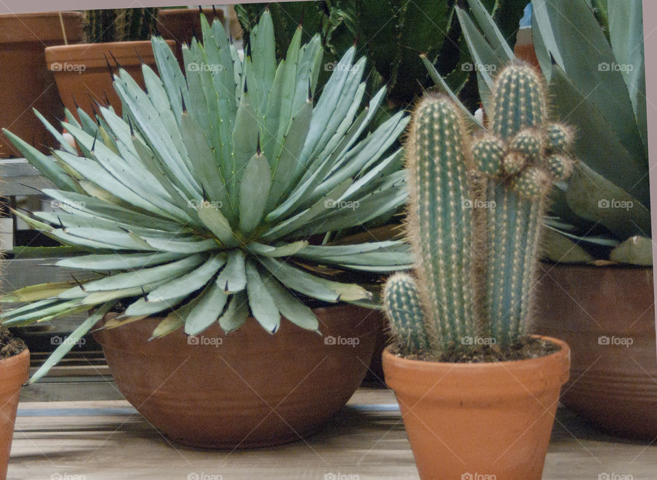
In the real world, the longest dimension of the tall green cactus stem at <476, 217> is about 27.9 cm.
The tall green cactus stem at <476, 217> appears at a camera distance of 96.9 cm.
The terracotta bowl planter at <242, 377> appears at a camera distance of 107.0 cm.
